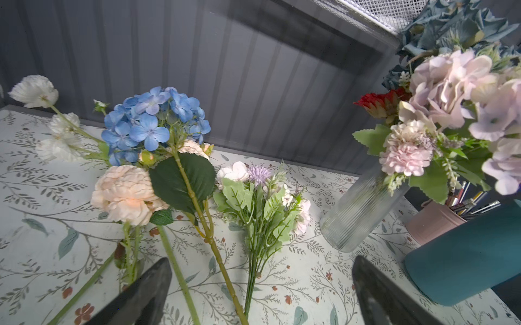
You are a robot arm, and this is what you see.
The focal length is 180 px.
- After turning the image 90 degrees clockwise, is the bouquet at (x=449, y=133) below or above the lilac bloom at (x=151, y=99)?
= below
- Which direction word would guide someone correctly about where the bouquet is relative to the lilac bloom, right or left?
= right
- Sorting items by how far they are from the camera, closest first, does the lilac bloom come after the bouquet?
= yes
